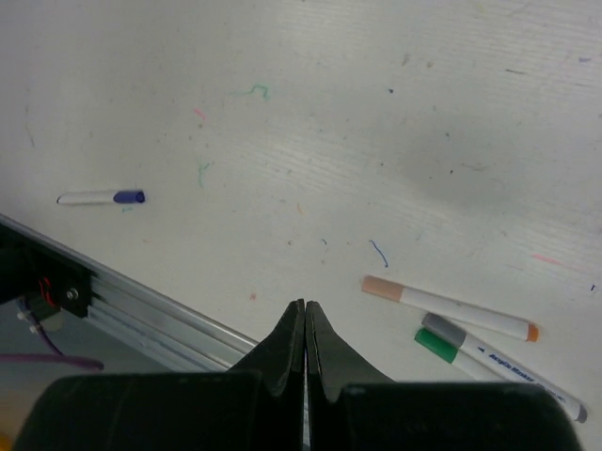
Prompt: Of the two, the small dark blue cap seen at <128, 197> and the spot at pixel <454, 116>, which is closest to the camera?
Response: The spot at pixel <454, 116>

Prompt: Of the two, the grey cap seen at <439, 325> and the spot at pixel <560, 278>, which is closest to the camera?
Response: The spot at pixel <560, 278>

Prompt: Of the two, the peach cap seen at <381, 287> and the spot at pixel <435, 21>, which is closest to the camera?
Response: The spot at pixel <435, 21>

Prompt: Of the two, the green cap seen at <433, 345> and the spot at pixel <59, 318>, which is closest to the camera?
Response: The green cap seen at <433, 345>

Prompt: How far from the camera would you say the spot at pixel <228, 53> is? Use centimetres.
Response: 27.9 cm

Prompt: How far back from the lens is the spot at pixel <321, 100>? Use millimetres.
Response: 262 mm

